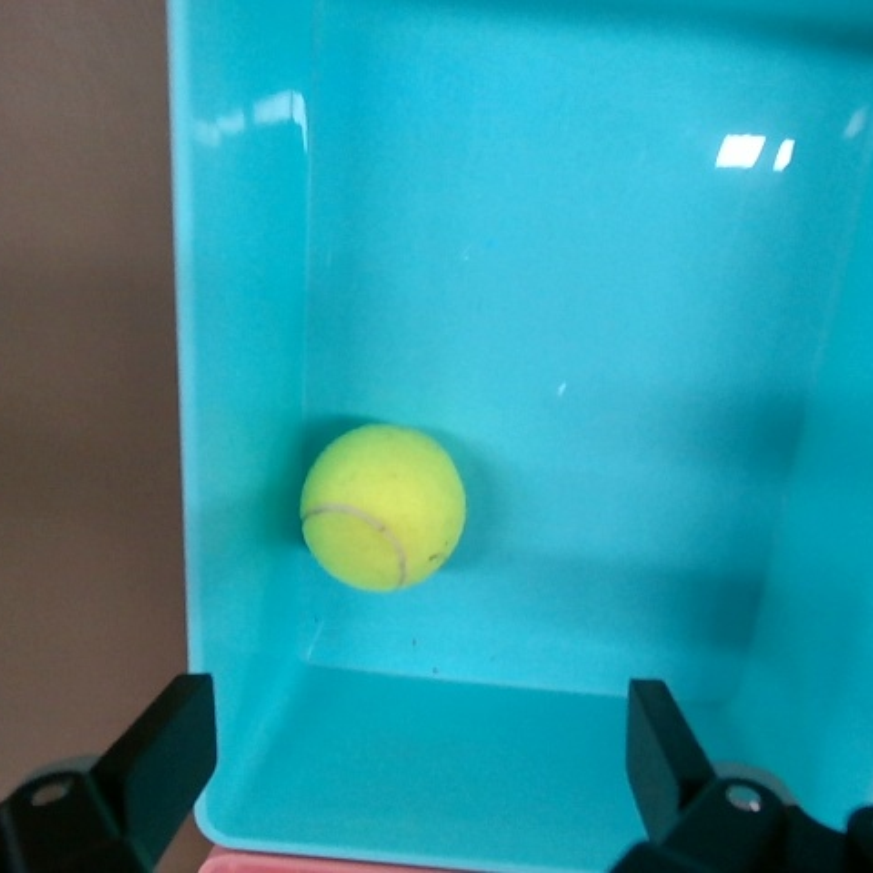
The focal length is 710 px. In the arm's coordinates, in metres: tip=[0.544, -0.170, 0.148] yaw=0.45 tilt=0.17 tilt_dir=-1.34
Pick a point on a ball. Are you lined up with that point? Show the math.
Ball: at (382, 504)
Where the gripper would land: (451, 527)
Gap right in the picture ≈ -0.023 m
Gap up in the picture ≈ 0.013 m
Picture right, in the arm's axes = (cos(yaw), sin(yaw)) = (cos(0.45), sin(0.45)) = (0.900, 0.435)
Picture up, in the arm's axes = (-sin(yaw), cos(yaw)) = (-0.435, 0.900)
Move = gap right × picture right + gap up × picture up = -0.023 × (0.900, 0.435) + 0.013 × (-0.435, 0.900) = (-0.026, 0.002) m
Target = tip + move = (0.544, -0.170) + (-0.026, 0.002) = (0.518, -0.168) m
Length of the move = √((-0.026)² + 0.002²) = 0.026 m
Lined up (within 0.02 m)? 0.026 ≥ 0.02, so no
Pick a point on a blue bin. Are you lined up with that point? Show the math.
Blue bin: at (697, 268)
Where the gripper would land: (451, 527)
Gap right in the picture ≈ 0.090 m
Gap up in the picture ≈ 0.091 m
Picture right, in the arm's axes = (cos(yaw), sin(yaw)) = (cos(0.45), sin(0.45)) = (0.900, 0.435)
Picture up, in the arm's axes = (-sin(yaw), cos(yaw)) = (-0.435, 0.900)
Move = gap right × picture right + gap up × picture up = 0.090 × (0.900, 0.435) + 0.091 × (-0.435, 0.900) = (0.041, 0.121) m
Target = tip + move = (0.544, -0.170) + (0.041, 0.121) = (0.585, -0.049) m
Length of the move = √(0.041² + 0.121²) = 0.128 m
Lined up (within 0.02 m)? 0.128 ≥ 0.02, so no
